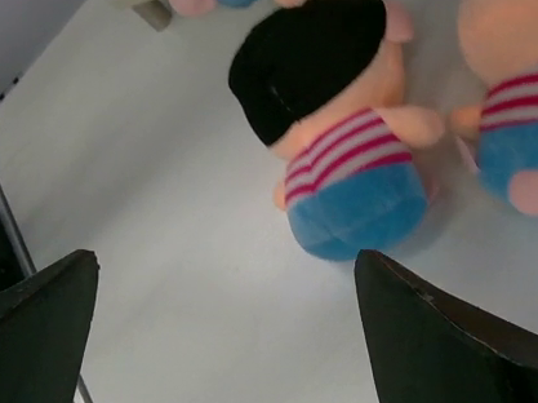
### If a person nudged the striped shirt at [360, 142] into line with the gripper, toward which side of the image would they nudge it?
left

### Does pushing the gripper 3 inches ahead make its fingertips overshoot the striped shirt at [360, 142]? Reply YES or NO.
NO

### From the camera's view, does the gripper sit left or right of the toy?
left

